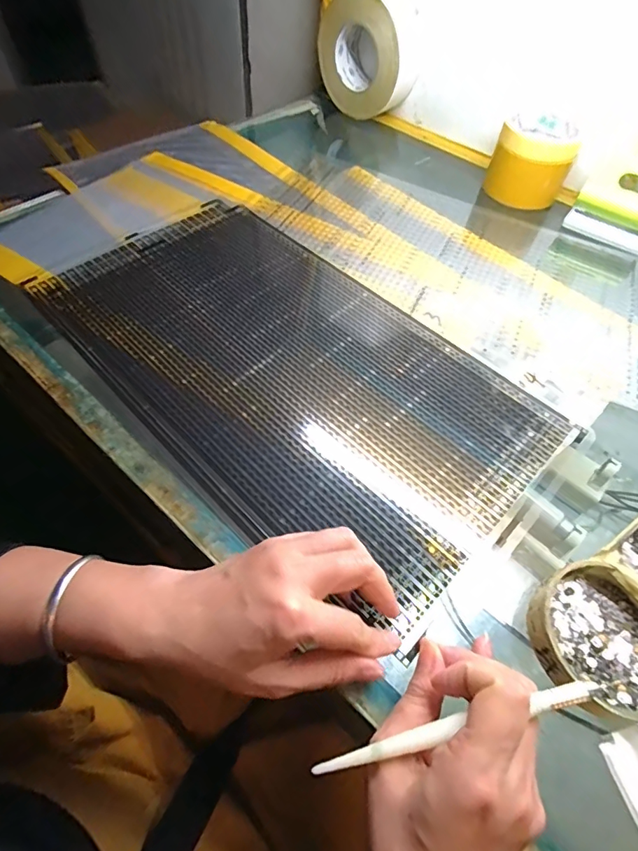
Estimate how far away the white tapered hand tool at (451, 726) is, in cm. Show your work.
Opposite edges: (311, 772), (598, 684)
True size across the view ≈ 14.1 cm
Size in the image = √((598 − 311)² + (772 − 684)²) = 300 px
Focal length ≈ 440 px
Depth = focal length × true size / size in the image = 440 × 14.1 / 300 = 20.7 cm
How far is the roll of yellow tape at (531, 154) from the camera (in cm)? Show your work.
Opposite edges: (551, 112), (516, 210)
True size across the view ≈ 13.2 cm
Size in the image = √((551 − 516)² + (210 − 112)²) = 104 px
Depth = focal length × true size / size in the image = 440 × 13.2 / 104 = 55.8 cm
